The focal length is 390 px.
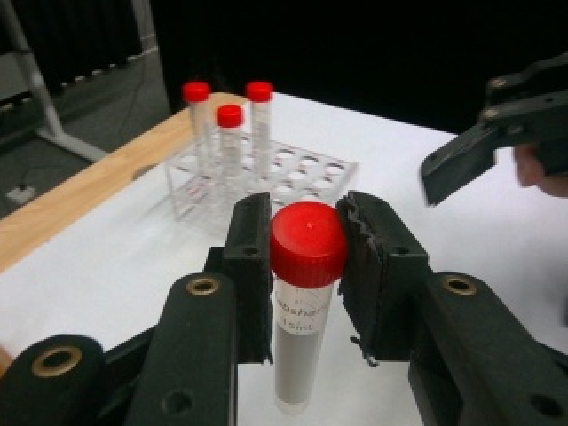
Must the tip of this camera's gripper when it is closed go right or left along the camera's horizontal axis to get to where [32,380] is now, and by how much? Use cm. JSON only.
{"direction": "left", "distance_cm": 3.9}

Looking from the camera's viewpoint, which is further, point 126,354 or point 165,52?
point 165,52

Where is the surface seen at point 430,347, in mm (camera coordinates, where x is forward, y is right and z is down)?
(70, 26, 24)

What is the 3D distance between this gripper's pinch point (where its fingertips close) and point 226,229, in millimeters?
266

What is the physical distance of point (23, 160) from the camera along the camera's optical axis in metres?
1.555

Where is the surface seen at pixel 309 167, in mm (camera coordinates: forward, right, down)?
(336, 22, -39)

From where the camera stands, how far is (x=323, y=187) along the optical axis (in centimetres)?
31.7

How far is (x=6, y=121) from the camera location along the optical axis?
1809 mm

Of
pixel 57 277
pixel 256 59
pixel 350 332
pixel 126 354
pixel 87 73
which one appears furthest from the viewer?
pixel 87 73

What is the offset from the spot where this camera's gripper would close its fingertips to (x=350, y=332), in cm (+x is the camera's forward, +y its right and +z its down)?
(17.8, 4.4, 8.3)

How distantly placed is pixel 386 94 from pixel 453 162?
35.09 inches

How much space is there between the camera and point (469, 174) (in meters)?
0.192

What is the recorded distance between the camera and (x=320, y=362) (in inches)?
10.73

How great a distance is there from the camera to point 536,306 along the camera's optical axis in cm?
31.1

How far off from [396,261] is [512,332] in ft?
0.068

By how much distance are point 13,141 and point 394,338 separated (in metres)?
2.054

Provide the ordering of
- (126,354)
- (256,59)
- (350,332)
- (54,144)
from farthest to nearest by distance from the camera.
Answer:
(54,144)
(256,59)
(350,332)
(126,354)

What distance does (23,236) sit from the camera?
1.276ft

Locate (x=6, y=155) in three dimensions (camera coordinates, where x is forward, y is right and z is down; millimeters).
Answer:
(1587, -1179, -245)

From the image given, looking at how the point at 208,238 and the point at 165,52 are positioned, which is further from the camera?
the point at 165,52

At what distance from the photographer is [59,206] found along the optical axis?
0.428 m

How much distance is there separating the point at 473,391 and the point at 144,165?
49.4cm

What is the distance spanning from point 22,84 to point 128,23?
1.015 meters

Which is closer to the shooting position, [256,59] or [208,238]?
[208,238]

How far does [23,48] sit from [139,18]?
1171mm

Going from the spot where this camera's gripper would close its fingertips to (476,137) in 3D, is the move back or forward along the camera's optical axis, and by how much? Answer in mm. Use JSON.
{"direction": "forward", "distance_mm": 69}

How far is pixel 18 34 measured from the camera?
4.534 ft
